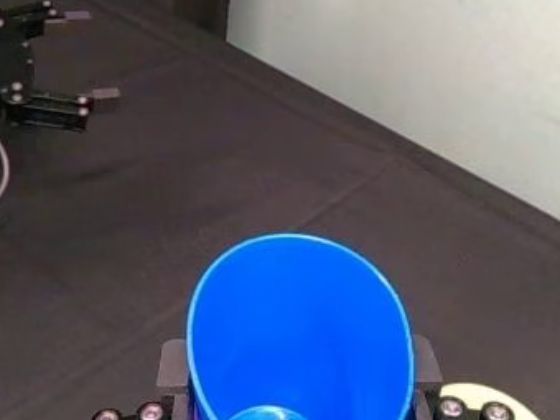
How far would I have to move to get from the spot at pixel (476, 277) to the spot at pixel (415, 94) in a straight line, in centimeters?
47.6 cm.

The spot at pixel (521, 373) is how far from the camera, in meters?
0.431 m.

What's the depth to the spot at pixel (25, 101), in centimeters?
40.5 cm.

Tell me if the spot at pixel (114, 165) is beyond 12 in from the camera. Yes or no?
Yes.

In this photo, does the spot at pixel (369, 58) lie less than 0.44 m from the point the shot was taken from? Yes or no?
No.

